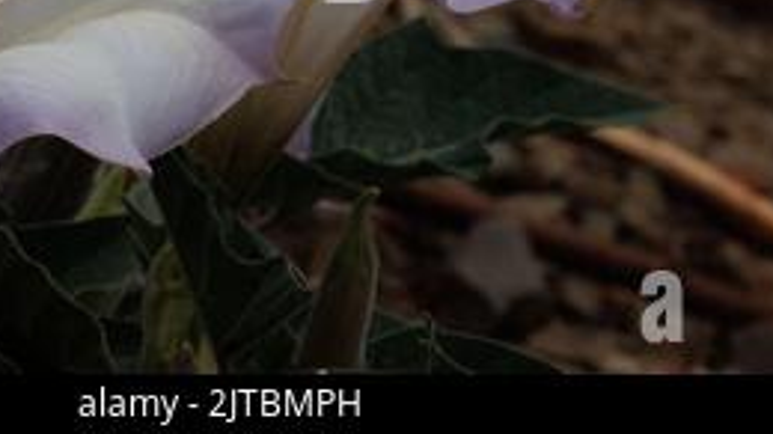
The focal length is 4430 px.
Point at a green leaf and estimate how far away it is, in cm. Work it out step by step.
Position in the image: (450, 108)
Edge pixels: (313, 123), (658, 105)
Apparent span = √((658 - 313)² + (123 - 105)²) = 345 px
Real span ≈ 8.3 cm
Depth = focal length · real span / apparent span = 4430 · 8.3 / 345 = 106.6 cm
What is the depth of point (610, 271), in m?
1.503
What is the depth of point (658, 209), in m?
1.561
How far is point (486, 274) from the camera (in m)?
1.473
